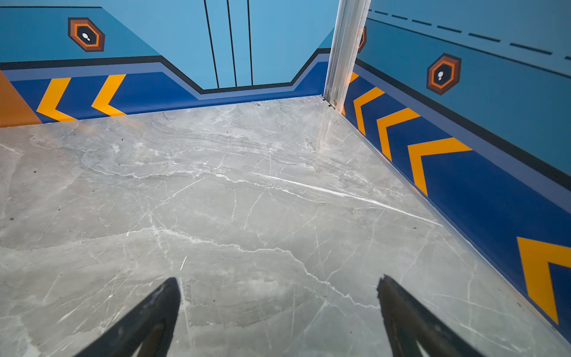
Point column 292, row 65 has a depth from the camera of 43.0 cm.
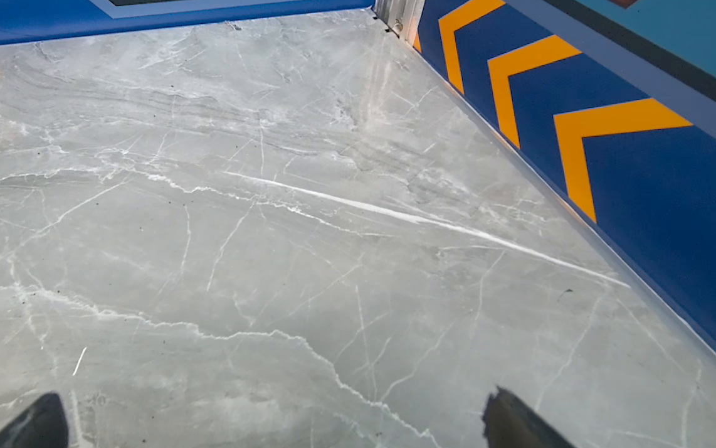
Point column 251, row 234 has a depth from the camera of 23.0 cm.
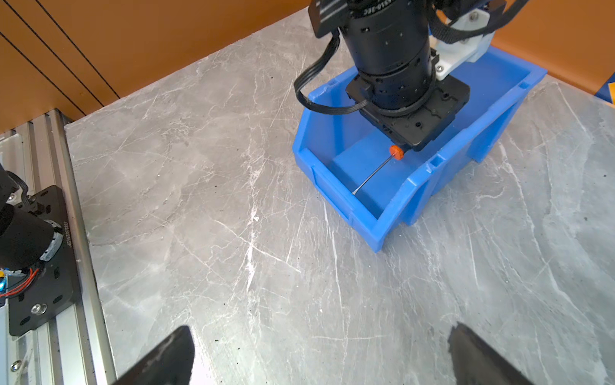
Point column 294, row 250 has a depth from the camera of 31.3 cm.
